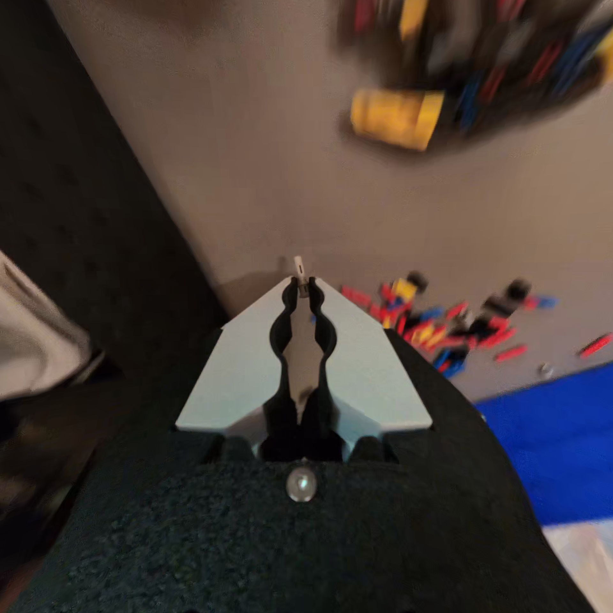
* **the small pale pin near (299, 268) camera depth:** 152 millimetres
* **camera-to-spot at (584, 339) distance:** 213 millimetres
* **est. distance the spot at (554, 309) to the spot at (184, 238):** 273 millimetres
